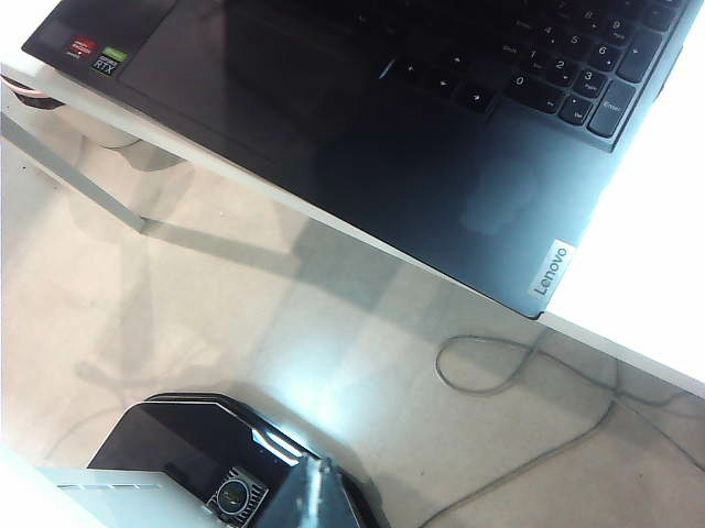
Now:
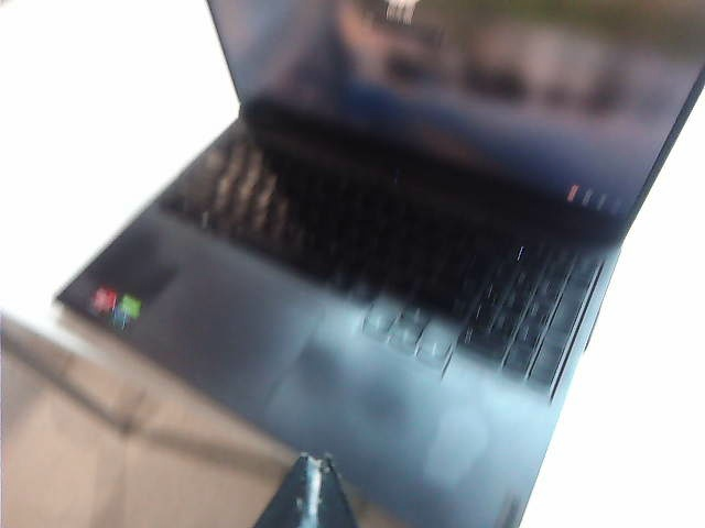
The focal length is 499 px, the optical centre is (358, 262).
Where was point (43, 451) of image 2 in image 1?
[67, 245]
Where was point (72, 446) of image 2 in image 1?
[94, 240]
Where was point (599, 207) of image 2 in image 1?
out of view
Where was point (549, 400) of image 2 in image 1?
[605, 151]
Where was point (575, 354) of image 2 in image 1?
[645, 101]
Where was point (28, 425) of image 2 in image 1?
[48, 220]
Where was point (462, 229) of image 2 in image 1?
out of view
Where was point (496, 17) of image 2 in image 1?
out of view
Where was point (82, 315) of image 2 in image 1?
[68, 54]
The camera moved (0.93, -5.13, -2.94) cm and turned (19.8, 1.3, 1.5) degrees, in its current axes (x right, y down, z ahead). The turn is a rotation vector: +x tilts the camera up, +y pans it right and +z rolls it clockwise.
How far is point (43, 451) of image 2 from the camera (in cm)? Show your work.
Same point in image 1: (67, 245)
Lens distortion: small
Without the rotation = (67, 245) rotated by (-19.8, -1.3, -1.5) degrees = (37, 432)
Disparity in y = 432 - 451 = -19 px
Pixels from centre = 432 - 262 = 170 px
Depth = (focal length * move down - pixels from centre * move ahead) / disparity = (499 * (-5.13) - 170 * (-2.94)) / (-19) = (-2559.87 - (-499.8)) / (-19) = -2060.07 / (-19) = 108.4 cm
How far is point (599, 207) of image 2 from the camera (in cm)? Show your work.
Same point in image 1: out of view, so can't triangulate
Estimated depth ≈ 34.9 cm
